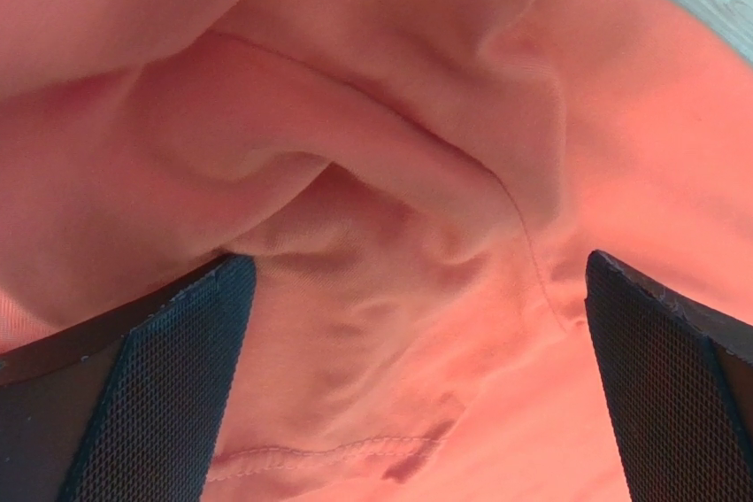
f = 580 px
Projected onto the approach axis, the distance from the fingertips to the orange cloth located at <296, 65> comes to 2.3 cm.
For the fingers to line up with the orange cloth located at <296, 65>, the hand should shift 2.8 cm to the left.
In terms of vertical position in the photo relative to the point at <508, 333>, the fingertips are further up.
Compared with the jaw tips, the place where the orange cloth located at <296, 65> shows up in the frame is higher.
